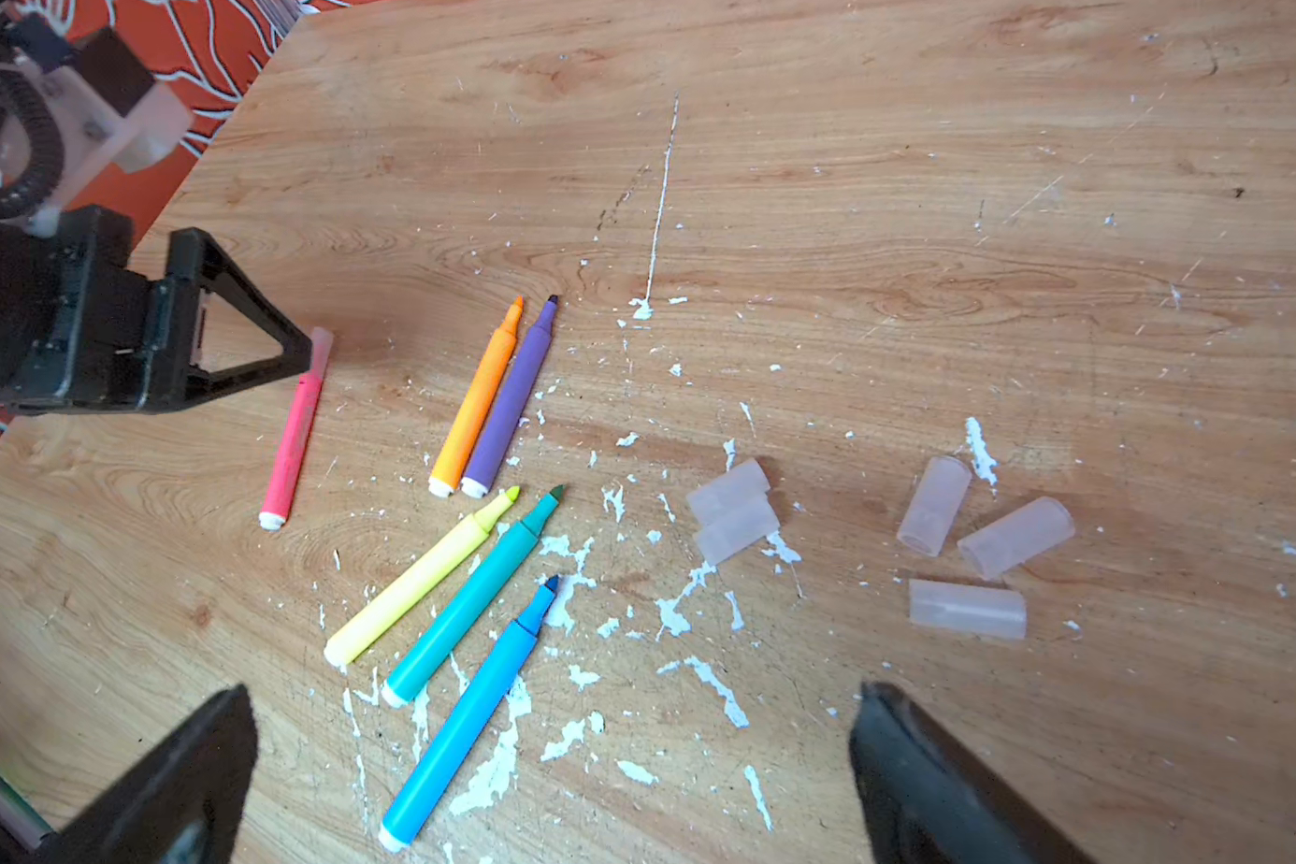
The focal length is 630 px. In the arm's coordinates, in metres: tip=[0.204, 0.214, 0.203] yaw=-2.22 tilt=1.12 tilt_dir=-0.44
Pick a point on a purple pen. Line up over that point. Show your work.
Purple pen: at (504, 417)
Where the gripper would land: (758, 794)
Gap right in the image ≈ -0.108 m
Gap up in the image ≈ 0.169 m
Image right, in the arm's axes = (cos(yaw), sin(yaw)) = (cos(-2.22), sin(-2.22)) = (-0.605, -0.797)
Image up, in the arm's axes = (-sin(yaw), cos(yaw)) = (0.797, -0.605)
Move = gap right · image right + gap up · image up = -0.108 · (-0.605, -0.797) + 0.169 · (0.797, -0.605) = (0.200, -0.016) m
Target = tip + move = (0.204, 0.214) + (0.200, -0.016) = (0.404, 0.198) m
Length of the move = √(0.200² + (-0.016)²) = 0.201 m
Already lined up (within 0.02 m)? 0.201 ≥ 0.02, so no
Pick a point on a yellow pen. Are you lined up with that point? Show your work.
Yellow pen: at (460, 542)
Where the gripper would land: (758, 794)
Gap right in the image ≈ -0.130 m
Gap up in the image ≈ 0.103 m
Image right, in the arm's axes = (cos(yaw), sin(yaw)) = (cos(-2.22), sin(-2.22)) = (-0.605, -0.797)
Image up, in the arm's axes = (-sin(yaw), cos(yaw)) = (0.797, -0.605)
Move = gap right · image right + gap up · image up = -0.130 · (-0.605, -0.797) + 0.103 · (0.797, -0.605) = (0.161, 0.041) m
Target = tip + move = (0.204, 0.214) + (0.161, 0.041) = (0.365, 0.255) m
Length of the move = √(0.161² + 0.041²) = 0.166 m
Lined up (within 0.02 m)? 0.166 ≥ 0.02, so no
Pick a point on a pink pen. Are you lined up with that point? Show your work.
Pink pen: at (286, 472)
Where the gripper would land: (758, 794)
Gap right in the image ≈ -0.261 m
Gap up in the image ≈ 0.164 m
Image right, in the arm's axes = (cos(yaw), sin(yaw)) = (cos(-2.22), sin(-2.22)) = (-0.605, -0.797)
Image up, in the arm's axes = (-sin(yaw), cos(yaw)) = (0.797, -0.605)
Move = gap right · image right + gap up · image up = -0.261 · (-0.605, -0.797) + 0.164 · (0.797, -0.605) = (0.289, 0.109) m
Target = tip + move = (0.204, 0.214) + (0.289, 0.109) = (0.493, 0.323) m
Length of the move = √(0.289² + 0.109²) = 0.309 m
Lined up (within 0.02 m)? 0.309 ≥ 0.02, so no
